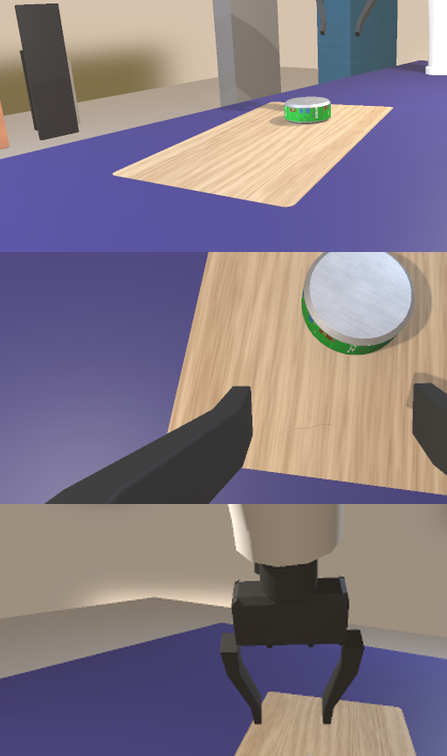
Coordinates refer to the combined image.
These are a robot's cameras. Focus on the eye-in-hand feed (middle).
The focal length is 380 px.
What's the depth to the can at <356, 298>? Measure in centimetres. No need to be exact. Close to 27 centimetres.
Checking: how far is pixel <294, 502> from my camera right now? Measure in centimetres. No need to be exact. That's 28 centimetres.
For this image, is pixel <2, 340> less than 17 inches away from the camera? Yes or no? Yes.
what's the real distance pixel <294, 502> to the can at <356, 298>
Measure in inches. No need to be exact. Approximately 6 inches.
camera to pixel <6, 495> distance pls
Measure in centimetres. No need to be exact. Close to 31 centimetres.
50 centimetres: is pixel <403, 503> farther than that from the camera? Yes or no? No.
